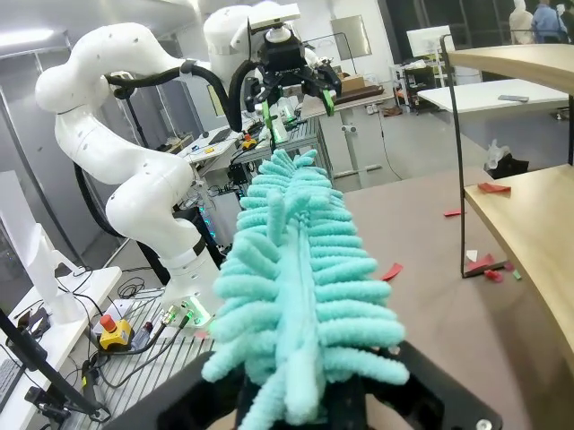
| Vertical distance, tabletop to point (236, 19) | 47.3 centimeters |
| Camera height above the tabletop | 37.0 centimeters |
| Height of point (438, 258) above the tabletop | 0.0 centimeters |
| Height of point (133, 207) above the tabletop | 20.8 centimeters |
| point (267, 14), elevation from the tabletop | 44.6 centimeters |
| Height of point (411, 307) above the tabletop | 0.0 centimeters |
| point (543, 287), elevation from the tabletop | 16.2 centimeters |
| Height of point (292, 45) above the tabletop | 38.9 centimeters |
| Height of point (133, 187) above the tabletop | 23.6 centimeters |
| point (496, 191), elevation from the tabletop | 16.3 centimeters |
